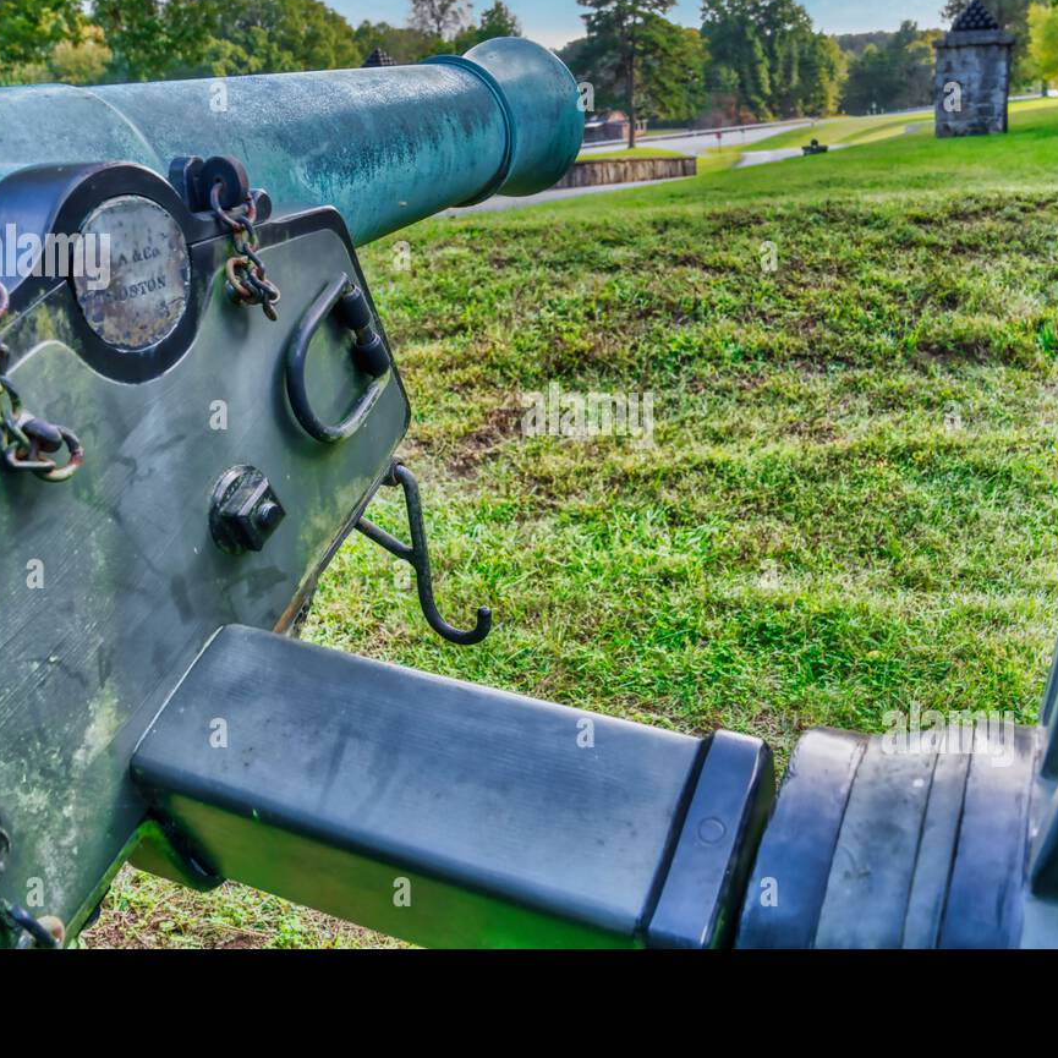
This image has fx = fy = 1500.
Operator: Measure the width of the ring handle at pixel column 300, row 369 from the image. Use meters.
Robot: 0.09 m
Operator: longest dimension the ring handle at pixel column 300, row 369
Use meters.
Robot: 0.13 m
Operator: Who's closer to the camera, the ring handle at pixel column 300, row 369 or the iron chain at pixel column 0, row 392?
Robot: the iron chain
